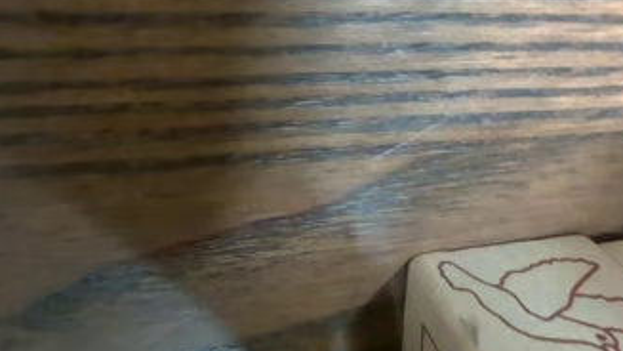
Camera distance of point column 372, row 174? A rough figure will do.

around 0.08 m

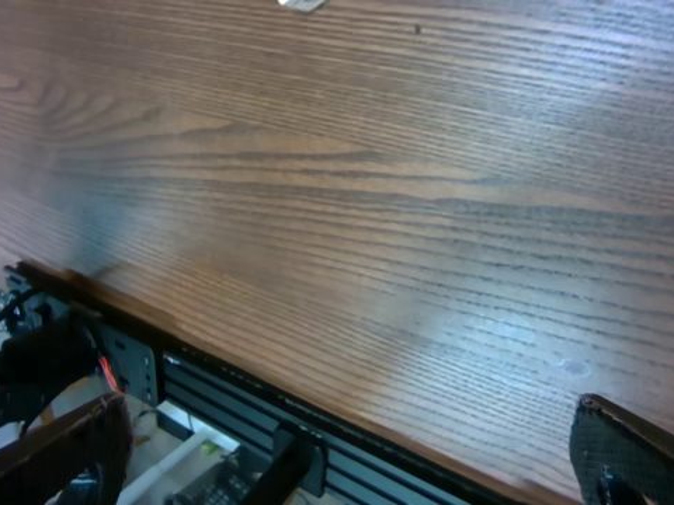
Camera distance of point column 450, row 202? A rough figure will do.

around 0.26 m

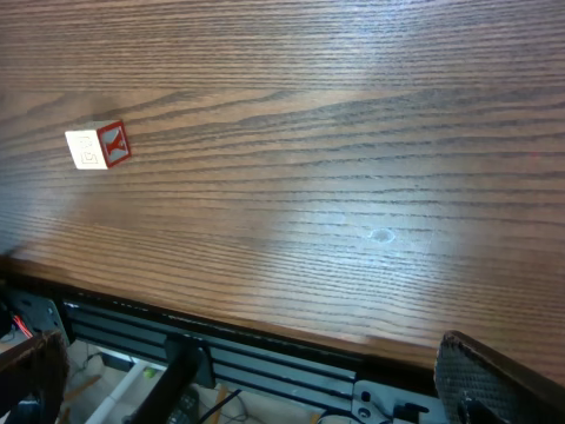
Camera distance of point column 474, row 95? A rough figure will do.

around 0.21 m

